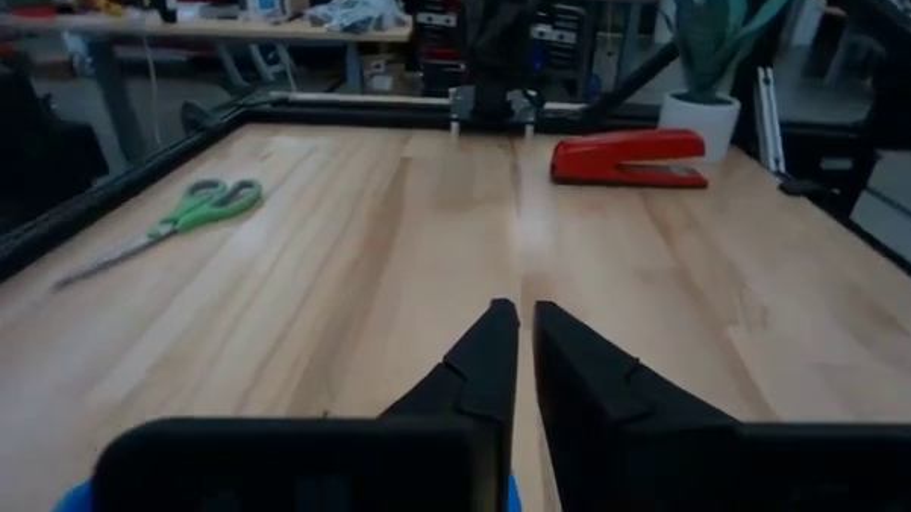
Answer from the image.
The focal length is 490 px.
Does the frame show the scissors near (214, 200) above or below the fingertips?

Above

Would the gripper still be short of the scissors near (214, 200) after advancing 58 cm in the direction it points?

No

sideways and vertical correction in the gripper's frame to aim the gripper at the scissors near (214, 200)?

25.9 cm left and 5.9 cm down

